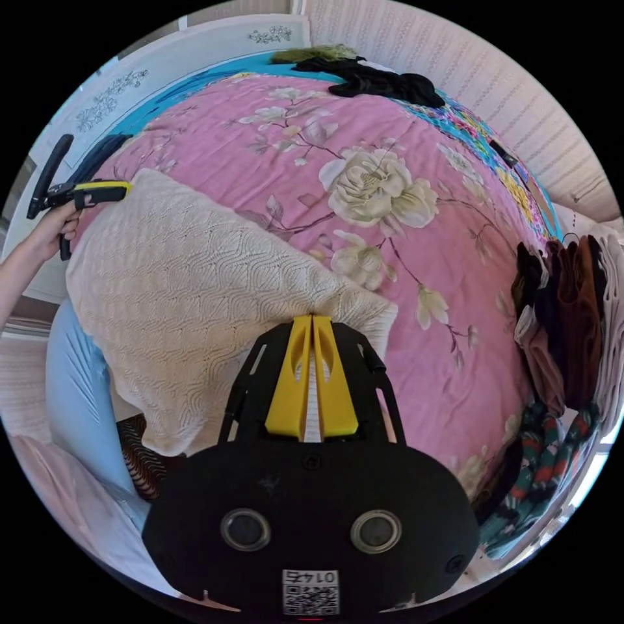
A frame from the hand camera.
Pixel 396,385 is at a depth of 0.16 m.
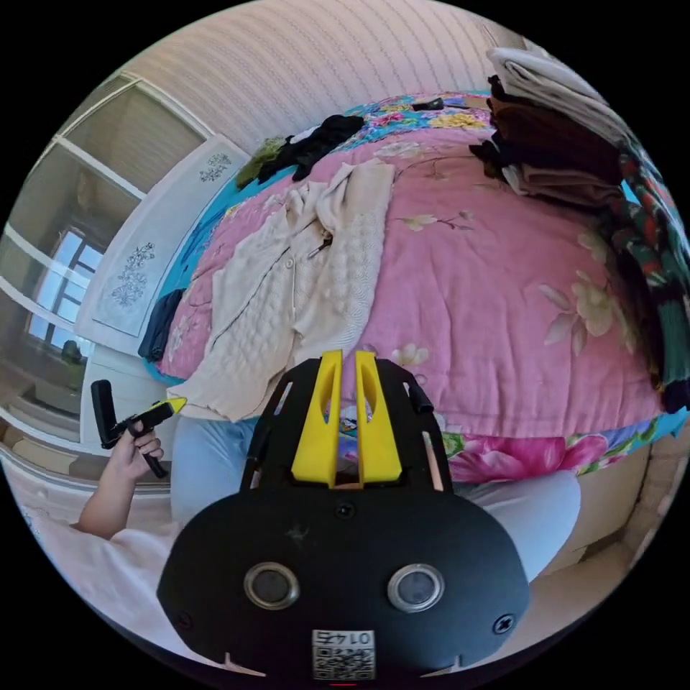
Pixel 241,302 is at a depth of 0.40 m.
